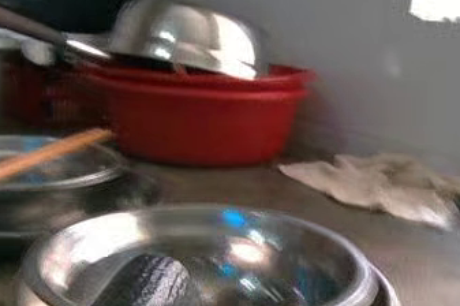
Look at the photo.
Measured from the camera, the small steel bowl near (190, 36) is 25.3 inches away.
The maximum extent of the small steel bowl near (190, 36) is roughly 7.1 inches.
